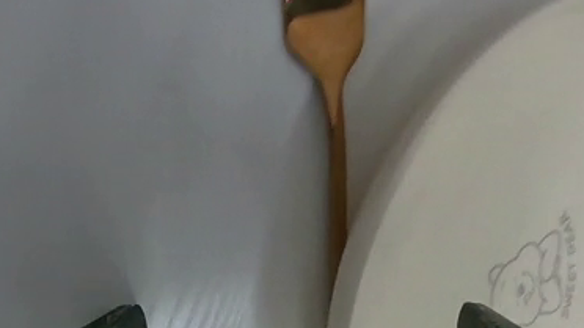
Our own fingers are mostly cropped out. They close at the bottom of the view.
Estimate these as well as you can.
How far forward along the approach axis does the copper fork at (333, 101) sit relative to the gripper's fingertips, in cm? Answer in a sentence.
Projected onto the approach axis, the distance from the fingertips to the copper fork at (333, 101) comes to 4.6cm.
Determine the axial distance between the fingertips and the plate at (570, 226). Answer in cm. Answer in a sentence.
The fingertips would come level with the plate at (570, 226) after a forward move of 6.3cm.
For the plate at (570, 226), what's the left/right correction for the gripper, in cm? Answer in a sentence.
In the left-right direction, the plate at (570, 226) is displaced from the claw by 9.6cm right.
